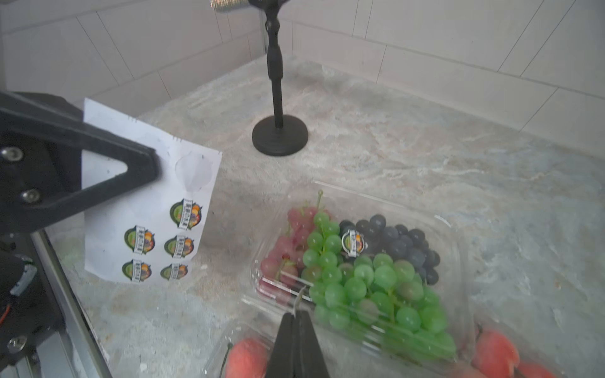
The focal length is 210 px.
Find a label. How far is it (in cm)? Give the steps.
Location: (187, 203)
Edges: (183, 229), (188, 199)
Span in the image = √((188 − 183)² + (229 − 199)²) = 30 px
Real span ≈ 2.1 cm
Depth = focal length × real span / span in the image = 210 × 2.1 / 30 = 14.7 cm
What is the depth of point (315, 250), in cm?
23.0
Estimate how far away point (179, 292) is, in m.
0.27
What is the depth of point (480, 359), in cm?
19.4
